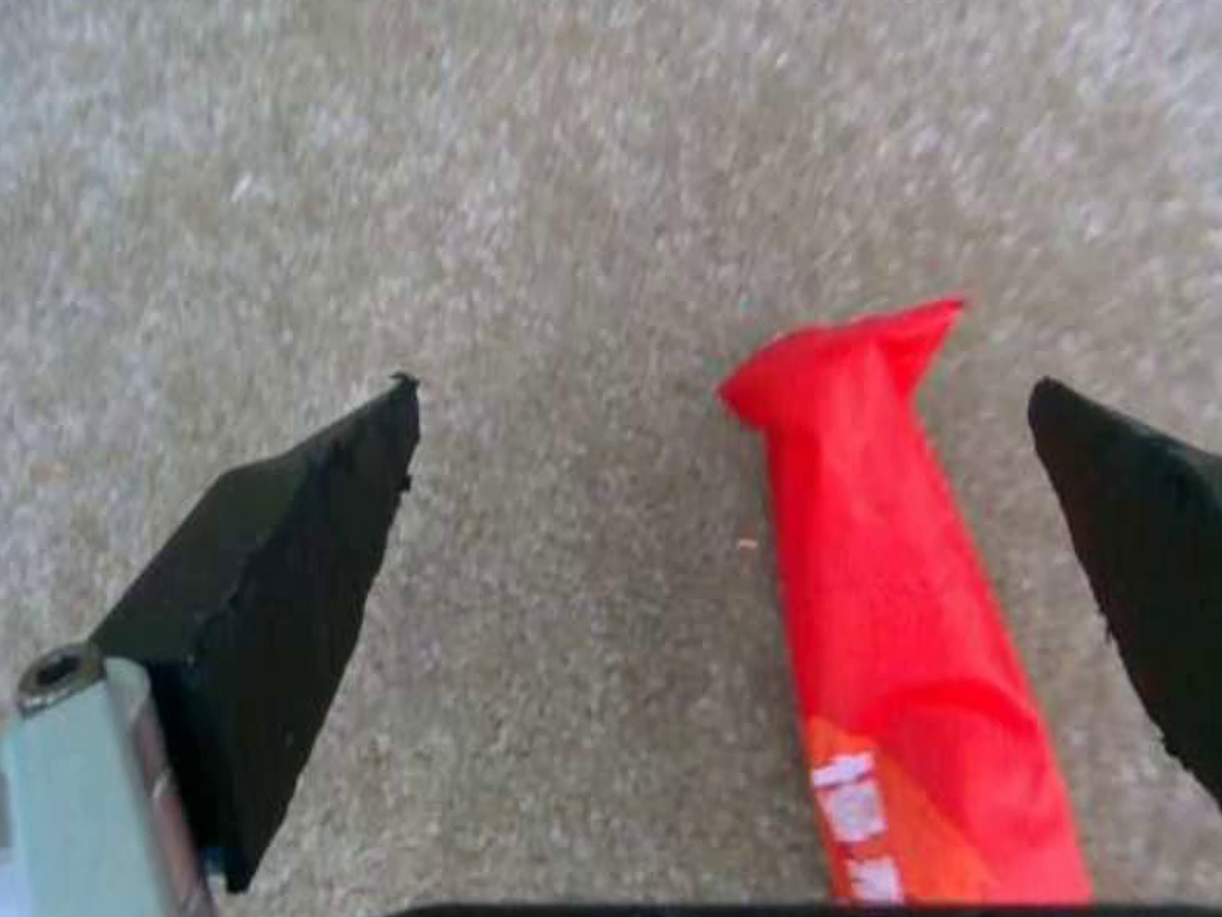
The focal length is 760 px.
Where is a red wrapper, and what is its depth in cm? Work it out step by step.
Pixel: (942, 798)
Opposite edges: (791, 649), (995, 603)
Size in pixels = √((995 − 791)² + (649 − 603)²) = 209 px
Physical size ≈ 4.0 cm
Depth = focal length × physical size / size in pixels = 760 × 4.0 / 209 = 14.5 cm
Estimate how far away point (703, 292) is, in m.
0.187
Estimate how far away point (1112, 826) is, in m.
0.160
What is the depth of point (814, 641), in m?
0.150
